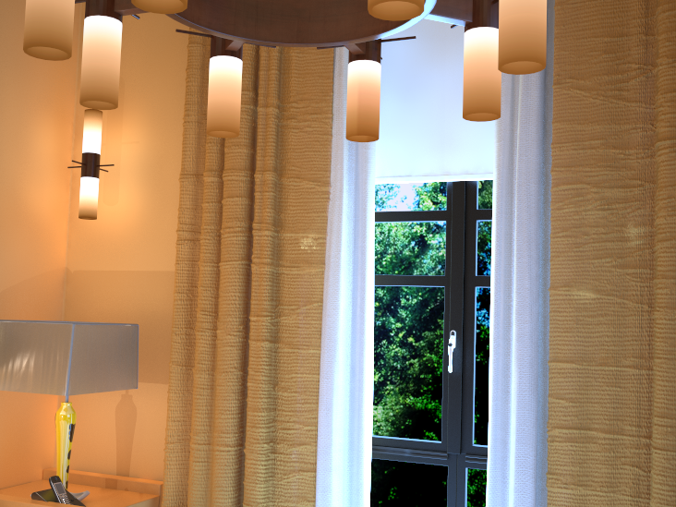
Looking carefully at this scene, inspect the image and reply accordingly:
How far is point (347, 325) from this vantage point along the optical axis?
352 cm

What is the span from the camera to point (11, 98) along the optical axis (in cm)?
384

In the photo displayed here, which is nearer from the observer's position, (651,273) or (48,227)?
(651,273)

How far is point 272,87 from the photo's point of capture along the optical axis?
3.63 m

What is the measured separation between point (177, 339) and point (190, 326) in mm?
83

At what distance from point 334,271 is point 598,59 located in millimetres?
1338

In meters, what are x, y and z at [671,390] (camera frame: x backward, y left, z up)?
(-2.93, -1.17, -0.48)

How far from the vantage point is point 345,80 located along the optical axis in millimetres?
3574

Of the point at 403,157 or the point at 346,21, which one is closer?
the point at 346,21

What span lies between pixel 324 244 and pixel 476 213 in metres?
0.72

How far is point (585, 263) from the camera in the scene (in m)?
3.14

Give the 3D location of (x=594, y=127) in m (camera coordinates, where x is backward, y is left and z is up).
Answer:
(-3.17, -0.98, 0.48)

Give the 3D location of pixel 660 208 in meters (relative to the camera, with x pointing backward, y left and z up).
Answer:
(-3.01, -1.16, 0.16)

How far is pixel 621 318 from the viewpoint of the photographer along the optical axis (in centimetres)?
309

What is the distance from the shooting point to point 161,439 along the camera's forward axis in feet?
12.8

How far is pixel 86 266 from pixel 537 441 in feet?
7.79

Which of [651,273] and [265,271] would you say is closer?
[651,273]

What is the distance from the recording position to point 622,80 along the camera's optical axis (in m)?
3.16

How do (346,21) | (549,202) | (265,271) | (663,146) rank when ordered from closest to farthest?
(346,21), (663,146), (549,202), (265,271)

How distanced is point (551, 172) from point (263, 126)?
4.13 feet

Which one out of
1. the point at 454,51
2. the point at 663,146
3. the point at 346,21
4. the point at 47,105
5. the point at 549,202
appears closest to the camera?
the point at 346,21

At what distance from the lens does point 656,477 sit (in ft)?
9.62

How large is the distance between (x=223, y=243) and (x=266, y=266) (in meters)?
0.24
